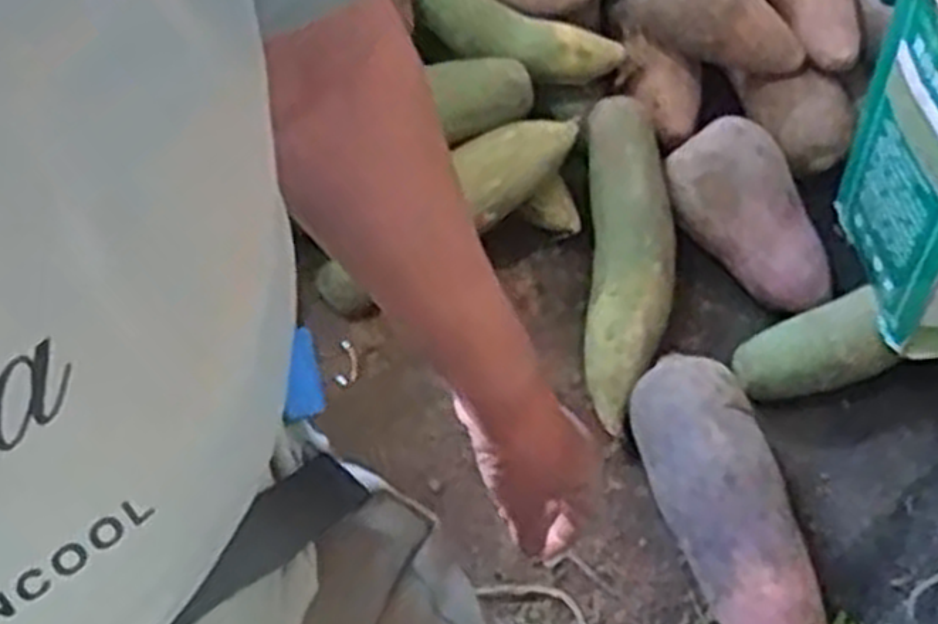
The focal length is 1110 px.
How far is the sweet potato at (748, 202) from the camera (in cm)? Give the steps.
Edge pixels: (713, 120), (796, 312)
Real size ≈ 15.4 cm
Apparent size = √((796 − 713)² + (312 − 120)²) = 209 px
Depth = focal length × real size ÷ apparent size = 1110 × 15.4 ÷ 209 = 81.8 cm
